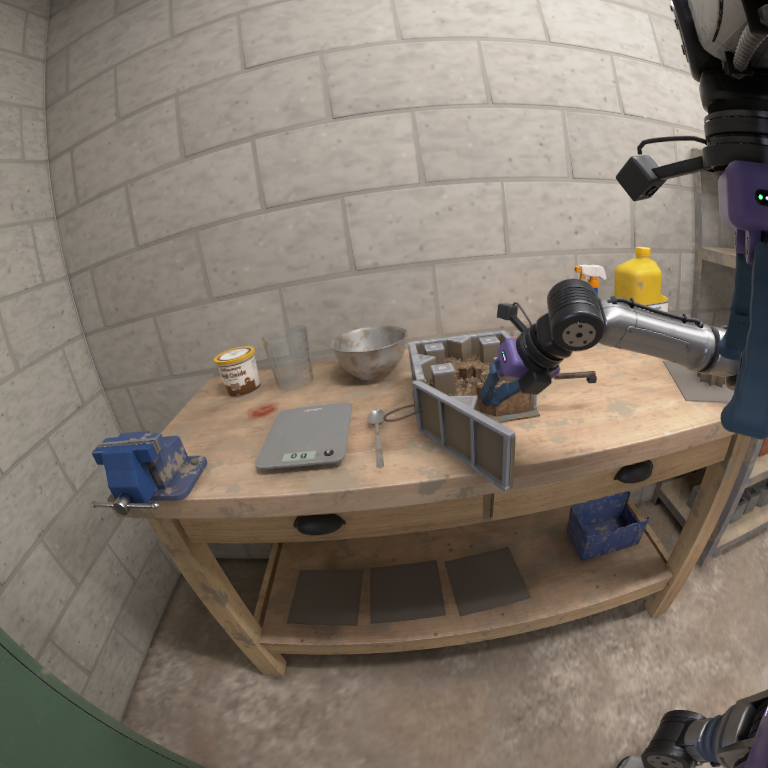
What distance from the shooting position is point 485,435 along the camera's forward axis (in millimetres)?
540

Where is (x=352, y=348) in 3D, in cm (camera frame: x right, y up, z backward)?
(-8.6, 9.7, -104.9)

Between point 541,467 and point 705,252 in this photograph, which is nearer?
point 541,467

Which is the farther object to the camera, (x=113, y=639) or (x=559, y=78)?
(x=113, y=639)

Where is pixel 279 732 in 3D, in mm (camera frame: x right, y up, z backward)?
(-324, -1081, -820)

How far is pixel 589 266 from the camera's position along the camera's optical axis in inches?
36.02

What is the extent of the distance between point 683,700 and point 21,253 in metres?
2.49

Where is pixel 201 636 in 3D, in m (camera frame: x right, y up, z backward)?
(-0.712, -0.985, -1.163)

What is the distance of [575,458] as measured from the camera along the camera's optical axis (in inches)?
22.67

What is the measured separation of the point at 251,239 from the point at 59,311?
0.75m

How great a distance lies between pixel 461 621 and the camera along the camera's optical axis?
3.068 ft

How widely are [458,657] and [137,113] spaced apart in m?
2.02

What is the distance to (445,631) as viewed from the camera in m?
0.91

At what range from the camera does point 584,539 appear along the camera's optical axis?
100.1 cm

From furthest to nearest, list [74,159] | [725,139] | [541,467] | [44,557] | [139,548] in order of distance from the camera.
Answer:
1. [139,548]
2. [74,159]
3. [44,557]
4. [541,467]
5. [725,139]

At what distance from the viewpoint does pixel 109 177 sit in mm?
894

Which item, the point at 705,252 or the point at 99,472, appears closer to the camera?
the point at 705,252

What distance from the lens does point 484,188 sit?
0.96 meters

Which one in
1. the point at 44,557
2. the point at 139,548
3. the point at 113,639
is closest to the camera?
the point at 44,557

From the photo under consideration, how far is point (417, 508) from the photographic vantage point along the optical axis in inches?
26.85

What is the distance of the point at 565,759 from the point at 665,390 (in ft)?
3.41

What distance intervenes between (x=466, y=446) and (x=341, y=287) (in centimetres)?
66.2

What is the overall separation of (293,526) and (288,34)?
127.3cm
